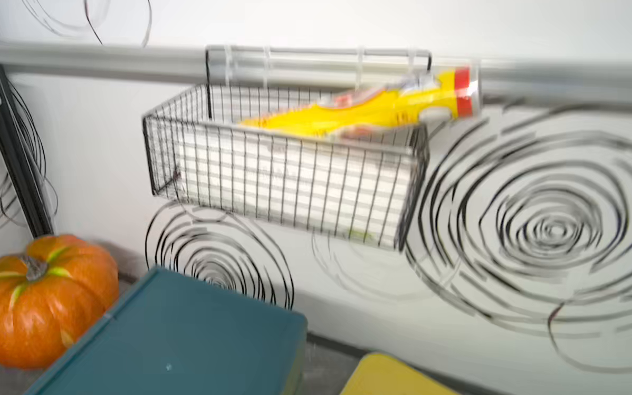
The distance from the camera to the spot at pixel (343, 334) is 0.627 metres.
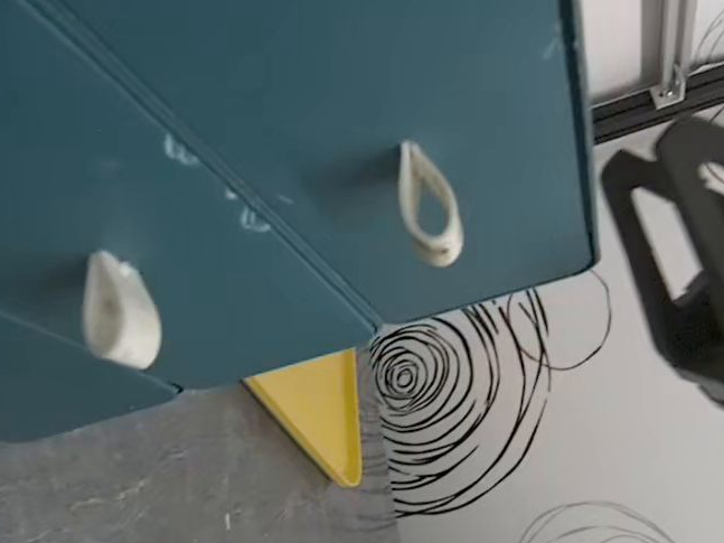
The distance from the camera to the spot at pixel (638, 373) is 0.765 metres.
